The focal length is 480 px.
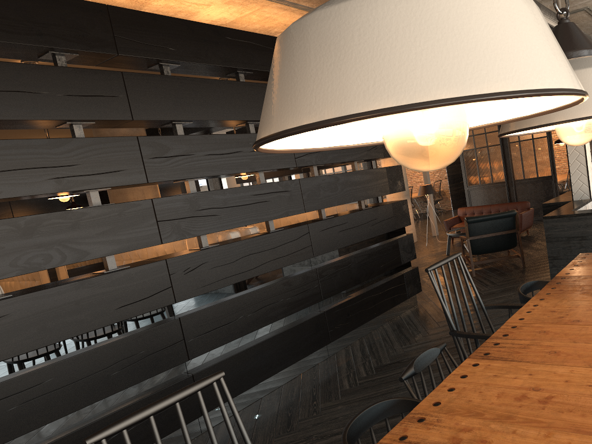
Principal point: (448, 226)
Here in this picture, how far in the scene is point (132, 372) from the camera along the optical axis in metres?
2.82

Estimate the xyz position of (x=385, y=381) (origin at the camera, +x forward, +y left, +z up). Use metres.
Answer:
(3.57, 0.47, -1.15)

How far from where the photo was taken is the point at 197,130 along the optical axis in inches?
254

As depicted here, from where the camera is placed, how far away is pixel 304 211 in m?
4.05

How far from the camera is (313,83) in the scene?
394 millimetres

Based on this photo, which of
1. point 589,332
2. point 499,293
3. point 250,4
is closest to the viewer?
point 589,332

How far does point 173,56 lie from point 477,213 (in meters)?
6.62

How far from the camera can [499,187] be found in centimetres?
1089

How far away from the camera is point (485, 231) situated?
6.40 m

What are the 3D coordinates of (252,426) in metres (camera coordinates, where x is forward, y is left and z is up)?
(3.20, 1.30, -1.33)

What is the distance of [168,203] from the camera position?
10.1 feet

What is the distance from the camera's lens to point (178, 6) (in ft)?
12.7

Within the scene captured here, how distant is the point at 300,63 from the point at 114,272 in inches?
118

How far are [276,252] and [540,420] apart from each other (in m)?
2.95

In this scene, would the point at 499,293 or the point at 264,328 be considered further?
the point at 499,293

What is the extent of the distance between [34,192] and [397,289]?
317cm

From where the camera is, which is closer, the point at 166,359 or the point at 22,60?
the point at 166,359

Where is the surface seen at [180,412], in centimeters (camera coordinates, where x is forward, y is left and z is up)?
(127, 71, -49)

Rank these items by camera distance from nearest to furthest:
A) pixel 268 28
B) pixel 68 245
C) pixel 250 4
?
1. pixel 68 245
2. pixel 250 4
3. pixel 268 28

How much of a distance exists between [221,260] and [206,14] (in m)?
2.27

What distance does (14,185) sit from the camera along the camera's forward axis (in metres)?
2.41

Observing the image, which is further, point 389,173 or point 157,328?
point 389,173

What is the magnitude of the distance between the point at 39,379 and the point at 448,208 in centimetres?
1375
